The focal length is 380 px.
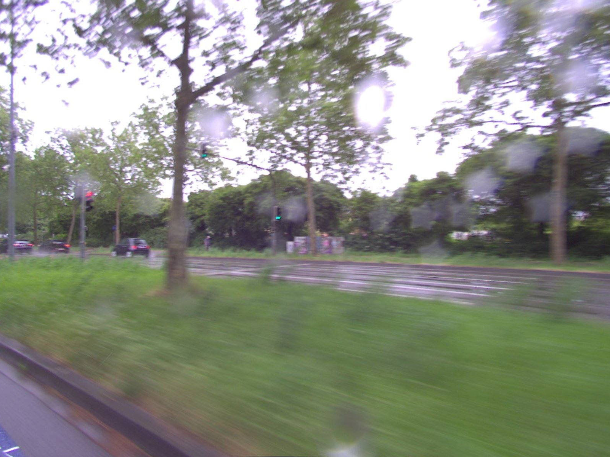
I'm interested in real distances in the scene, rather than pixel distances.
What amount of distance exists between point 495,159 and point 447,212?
19.0ft

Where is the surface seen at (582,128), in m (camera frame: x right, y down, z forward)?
(13.50, -4.75, 19.43)

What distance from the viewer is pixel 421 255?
81.8 feet

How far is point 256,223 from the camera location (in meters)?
35.9

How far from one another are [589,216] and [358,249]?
13.5 metres

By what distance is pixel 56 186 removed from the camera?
128ft

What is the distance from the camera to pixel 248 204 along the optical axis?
30.2 metres

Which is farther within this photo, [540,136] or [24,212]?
[24,212]

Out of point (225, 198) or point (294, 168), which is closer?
point (294, 168)

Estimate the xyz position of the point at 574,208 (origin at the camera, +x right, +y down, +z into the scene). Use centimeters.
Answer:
(1272, -95, 1885)

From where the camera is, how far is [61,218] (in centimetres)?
4977

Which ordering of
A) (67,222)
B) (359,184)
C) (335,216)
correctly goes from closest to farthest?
1. (359,184)
2. (335,216)
3. (67,222)

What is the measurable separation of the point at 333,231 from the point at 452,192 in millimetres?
9801

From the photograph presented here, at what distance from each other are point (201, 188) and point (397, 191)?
54.5 feet

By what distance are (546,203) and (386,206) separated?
374 inches

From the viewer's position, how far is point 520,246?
22.6m

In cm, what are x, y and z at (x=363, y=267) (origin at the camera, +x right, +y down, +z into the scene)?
(282, 185, 1877)

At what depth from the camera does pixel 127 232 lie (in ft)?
145

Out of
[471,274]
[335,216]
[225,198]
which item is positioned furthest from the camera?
[225,198]

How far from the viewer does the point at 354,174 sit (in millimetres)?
22703

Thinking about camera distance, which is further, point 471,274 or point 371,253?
point 371,253

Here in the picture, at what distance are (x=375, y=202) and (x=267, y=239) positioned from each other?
11.0 m

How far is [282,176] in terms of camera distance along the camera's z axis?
24.9m
